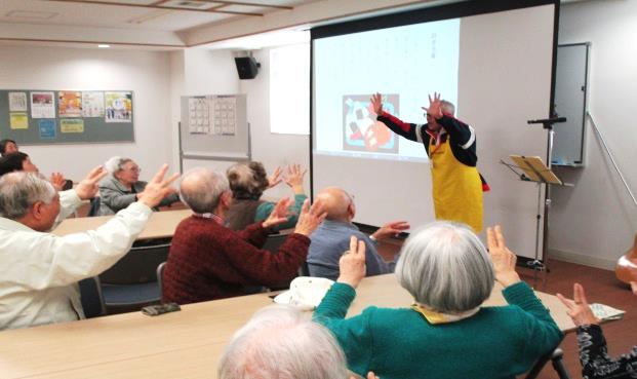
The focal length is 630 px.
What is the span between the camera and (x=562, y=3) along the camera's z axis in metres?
5.82

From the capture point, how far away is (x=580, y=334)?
5.60 feet

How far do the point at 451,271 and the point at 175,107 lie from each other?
10042 mm

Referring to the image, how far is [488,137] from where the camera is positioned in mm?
5902

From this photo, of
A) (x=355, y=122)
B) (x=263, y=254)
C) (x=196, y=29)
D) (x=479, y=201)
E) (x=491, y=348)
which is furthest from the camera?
(x=196, y=29)

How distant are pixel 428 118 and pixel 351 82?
8.05ft

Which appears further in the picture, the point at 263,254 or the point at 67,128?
the point at 67,128

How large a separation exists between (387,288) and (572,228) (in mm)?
4111

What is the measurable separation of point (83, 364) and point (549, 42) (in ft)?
15.3

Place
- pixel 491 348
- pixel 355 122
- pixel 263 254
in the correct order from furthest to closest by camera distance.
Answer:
pixel 355 122
pixel 263 254
pixel 491 348

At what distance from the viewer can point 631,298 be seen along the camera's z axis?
4824 mm

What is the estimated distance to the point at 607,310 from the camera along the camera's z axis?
2.22 m

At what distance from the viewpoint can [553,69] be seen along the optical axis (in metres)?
5.23

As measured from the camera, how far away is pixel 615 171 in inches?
221

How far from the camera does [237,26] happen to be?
8820 millimetres

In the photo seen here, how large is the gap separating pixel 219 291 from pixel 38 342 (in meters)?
0.79

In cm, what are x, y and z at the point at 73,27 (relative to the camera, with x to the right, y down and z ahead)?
(-361, -238, 922)

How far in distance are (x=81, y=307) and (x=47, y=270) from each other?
0.35 metres

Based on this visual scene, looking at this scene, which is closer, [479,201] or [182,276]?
[182,276]

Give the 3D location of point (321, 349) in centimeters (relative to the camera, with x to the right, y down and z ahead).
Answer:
(0, 23, 91)

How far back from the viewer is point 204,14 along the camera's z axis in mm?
8328

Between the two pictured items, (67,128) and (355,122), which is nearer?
(355,122)

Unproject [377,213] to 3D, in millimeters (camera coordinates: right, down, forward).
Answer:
(695, 276, 7320)
